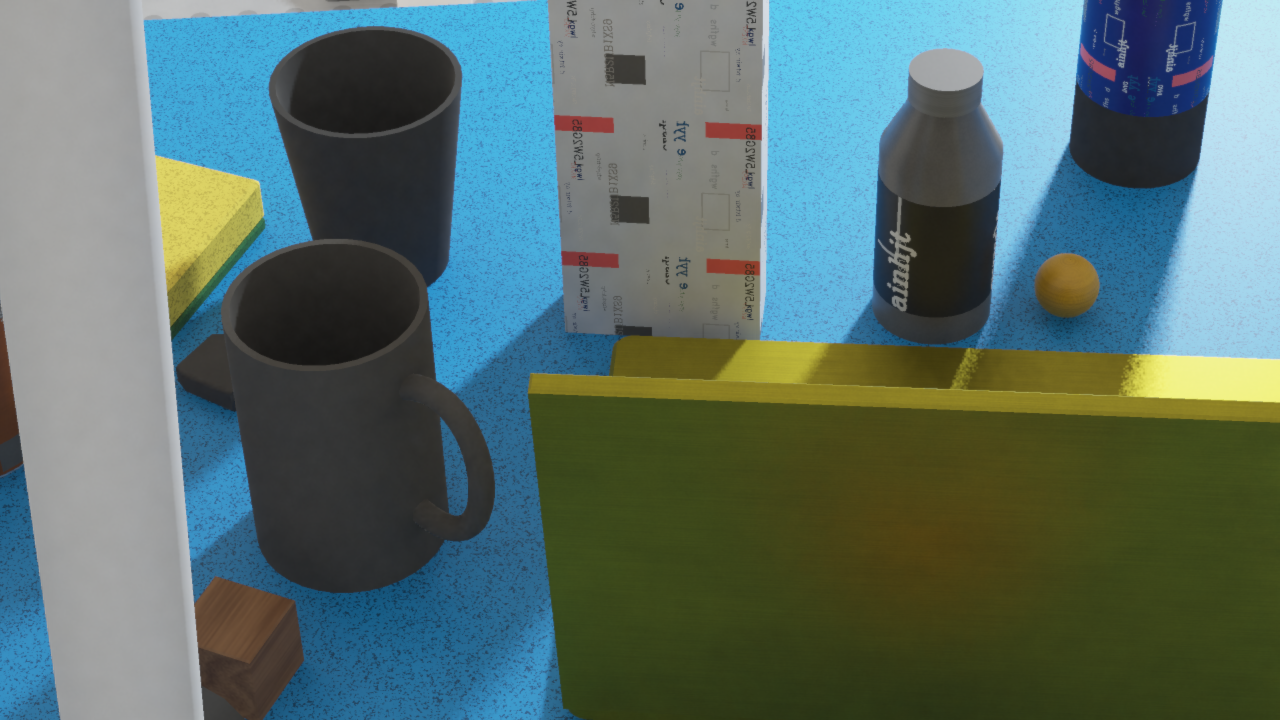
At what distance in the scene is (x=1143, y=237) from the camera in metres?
1.186

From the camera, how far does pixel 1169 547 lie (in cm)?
86.6

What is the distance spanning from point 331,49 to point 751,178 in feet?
0.661

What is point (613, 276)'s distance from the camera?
1.122 meters

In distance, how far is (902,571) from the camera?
88.8 cm

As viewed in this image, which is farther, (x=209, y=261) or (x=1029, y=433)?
(x=209, y=261)

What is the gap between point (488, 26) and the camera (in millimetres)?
1324

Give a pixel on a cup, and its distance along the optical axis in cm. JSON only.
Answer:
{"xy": [377, 168], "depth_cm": 110.7}

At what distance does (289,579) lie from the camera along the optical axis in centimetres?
103.7

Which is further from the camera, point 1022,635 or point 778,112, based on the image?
point 778,112

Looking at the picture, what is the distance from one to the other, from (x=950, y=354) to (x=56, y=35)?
595 millimetres

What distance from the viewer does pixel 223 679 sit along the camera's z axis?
973mm

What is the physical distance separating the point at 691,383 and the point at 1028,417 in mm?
104

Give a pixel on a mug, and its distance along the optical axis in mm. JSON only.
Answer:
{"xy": [347, 422], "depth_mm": 975}

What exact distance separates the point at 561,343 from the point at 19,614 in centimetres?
25.7

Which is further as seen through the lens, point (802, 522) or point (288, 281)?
point (288, 281)

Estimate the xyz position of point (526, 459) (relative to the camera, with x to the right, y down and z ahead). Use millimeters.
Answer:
(-46, 40, 1087)

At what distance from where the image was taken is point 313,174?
3.667ft

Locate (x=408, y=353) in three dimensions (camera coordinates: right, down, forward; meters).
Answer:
(-0.084, -0.002, 0.974)
